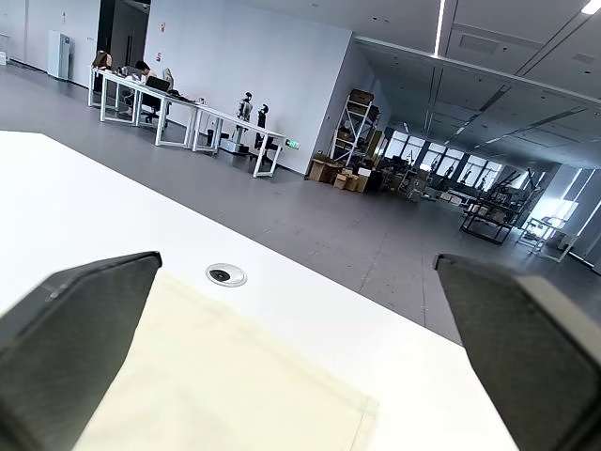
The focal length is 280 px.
Query: Is distance camera to the surface at (416,347) smaller than 90 centimetres?
Result: Yes.
Query: The surface at (89,213): more than 100 centimetres from the lens or not?
Result: No.
Query: Work out how much farther the surface at (236,351) lies from the camera than the surface at (225,410) does.
Result: 5.7 centimetres.
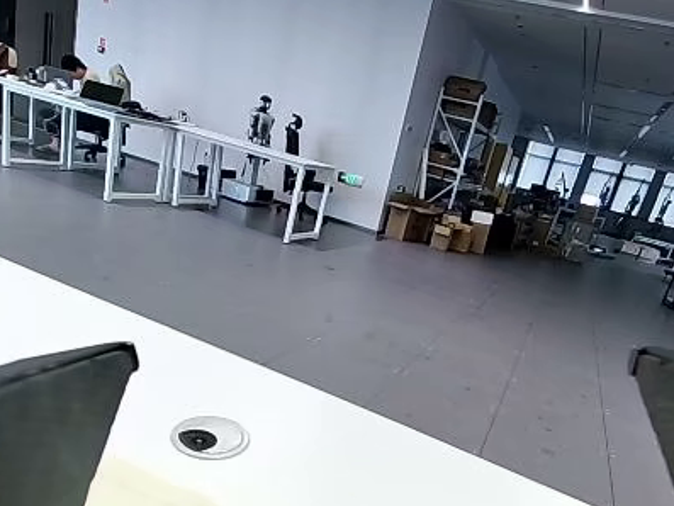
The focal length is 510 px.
Query: Is distance camera to the surface at (408,498) smaller than 50 centimetres?
Result: Yes.
Query: The surface at (7,413): more than 10 centimetres from the lens or not?
Result: No.
Query: Work out how much farther the surface at (12,343) lies from the camera than the surface at (257,425) does.
Result: 6.7 centimetres.
